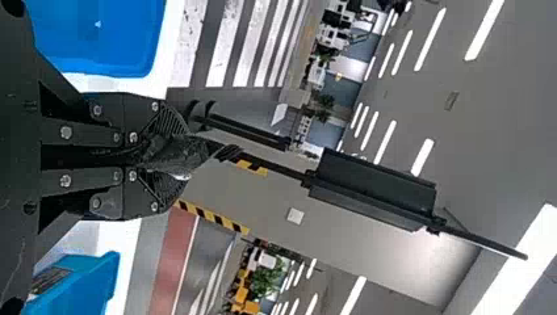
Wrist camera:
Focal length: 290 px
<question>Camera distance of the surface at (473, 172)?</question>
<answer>2724 millimeters.</answer>
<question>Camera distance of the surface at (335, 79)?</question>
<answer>11339 millimeters.</answer>
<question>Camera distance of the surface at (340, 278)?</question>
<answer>5612 millimeters.</answer>
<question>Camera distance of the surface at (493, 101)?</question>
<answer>2800 millimeters.</answer>
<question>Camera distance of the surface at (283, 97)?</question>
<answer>6379 millimeters.</answer>
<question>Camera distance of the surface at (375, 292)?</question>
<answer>3843 millimeters.</answer>
